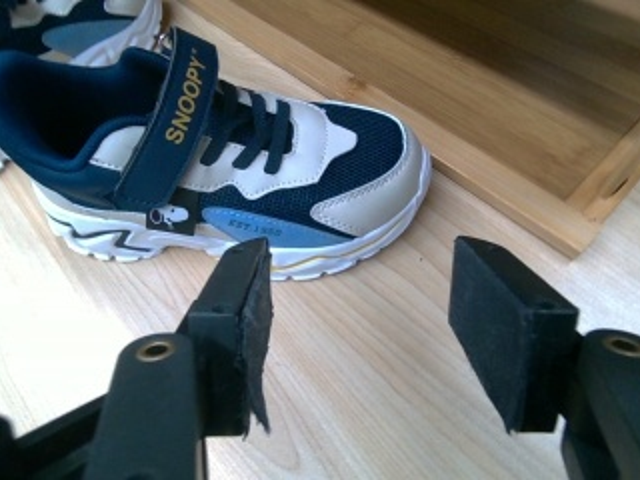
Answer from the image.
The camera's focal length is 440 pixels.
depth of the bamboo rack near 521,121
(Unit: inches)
The bamboo rack near 521,121 sits about 10.0 in away.
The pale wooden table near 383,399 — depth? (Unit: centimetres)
Its depth is about 20.0 cm.
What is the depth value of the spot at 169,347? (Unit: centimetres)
The spot at 169,347 sits about 7.0 cm away.
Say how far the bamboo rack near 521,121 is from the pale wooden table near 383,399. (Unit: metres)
About 0.177 m, straight-line.
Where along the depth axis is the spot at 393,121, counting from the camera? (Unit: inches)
Close to 8.5 in.
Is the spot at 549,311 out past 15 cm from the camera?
nope
